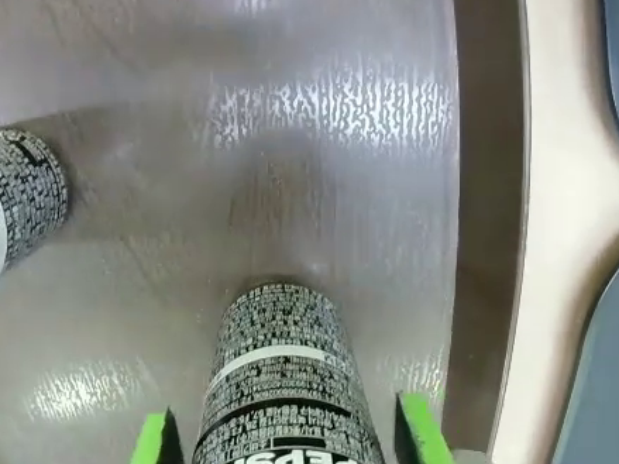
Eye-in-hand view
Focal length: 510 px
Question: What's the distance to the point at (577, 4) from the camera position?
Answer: The point at (577, 4) has a depth from the camera of 18.1 centimetres.

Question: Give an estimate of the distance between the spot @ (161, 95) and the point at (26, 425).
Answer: From the spot @ (161, 95) to the point at (26, 425) it is 17.9 centimetres.

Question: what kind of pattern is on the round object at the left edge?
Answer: tiny black and whitish marks, like dense writing

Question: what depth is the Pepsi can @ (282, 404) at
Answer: The z-distance from the camera to the Pepsi can @ (282, 404) is 12.2 centimetres.

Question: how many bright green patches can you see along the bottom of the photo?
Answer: two

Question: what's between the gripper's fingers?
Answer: there's a pepsi can between the fingers.

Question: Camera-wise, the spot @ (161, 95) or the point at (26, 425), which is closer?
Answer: Of the spot @ (161, 95) and the point at (26, 425), the lower depth value goes to the spot @ (161, 95).

